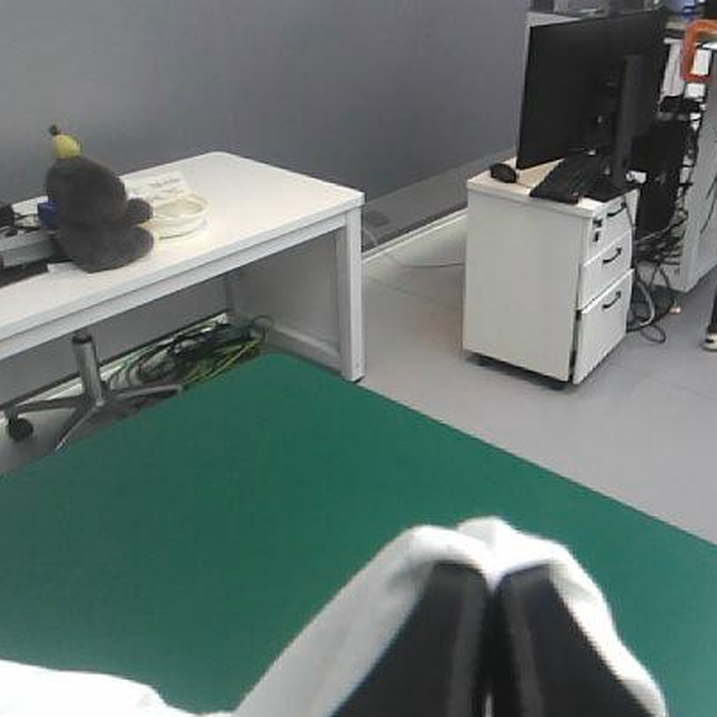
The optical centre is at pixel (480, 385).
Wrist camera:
[request] Where in 3D space is the computer monitor, relative to the camera? Use the camera axes x right, y down, z forward and give the answer in mm.
[reply] (312, -872, 2520)
